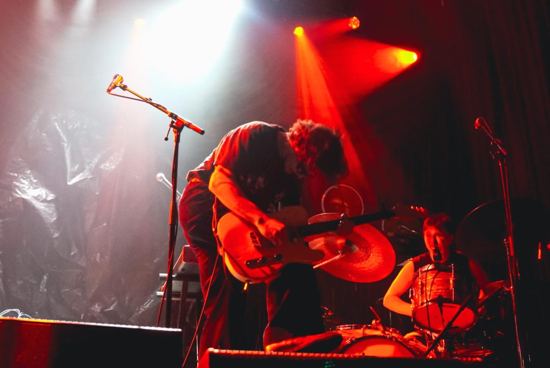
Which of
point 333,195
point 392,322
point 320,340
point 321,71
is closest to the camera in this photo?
point 320,340

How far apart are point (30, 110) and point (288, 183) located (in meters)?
4.06

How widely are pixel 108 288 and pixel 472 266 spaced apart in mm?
3915

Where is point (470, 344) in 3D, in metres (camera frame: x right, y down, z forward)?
(1.34, 1.09, 3.14)

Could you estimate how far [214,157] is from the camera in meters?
3.29

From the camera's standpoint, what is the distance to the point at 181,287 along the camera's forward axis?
3990 millimetres

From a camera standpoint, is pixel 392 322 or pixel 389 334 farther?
pixel 392 322

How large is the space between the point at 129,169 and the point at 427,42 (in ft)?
13.1

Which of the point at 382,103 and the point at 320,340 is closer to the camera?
the point at 320,340

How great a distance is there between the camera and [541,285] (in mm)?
2998

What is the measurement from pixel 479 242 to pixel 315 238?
1271 millimetres

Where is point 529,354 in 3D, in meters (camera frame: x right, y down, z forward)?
(1.76, 1.18, 3.18)

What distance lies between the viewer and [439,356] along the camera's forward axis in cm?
304

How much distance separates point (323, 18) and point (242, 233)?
3715 millimetres

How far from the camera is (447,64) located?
214 inches

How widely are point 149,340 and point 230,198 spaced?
5.70 ft

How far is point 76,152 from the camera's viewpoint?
5770mm

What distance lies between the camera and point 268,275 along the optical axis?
282 cm

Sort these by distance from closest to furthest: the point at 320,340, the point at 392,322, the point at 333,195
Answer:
the point at 320,340 < the point at 392,322 < the point at 333,195

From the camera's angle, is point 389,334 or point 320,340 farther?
point 389,334

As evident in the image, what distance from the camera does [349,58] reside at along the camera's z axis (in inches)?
230

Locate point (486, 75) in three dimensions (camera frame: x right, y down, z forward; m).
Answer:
(2.20, -1.13, 4.78)

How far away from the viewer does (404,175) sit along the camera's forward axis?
5387 millimetres
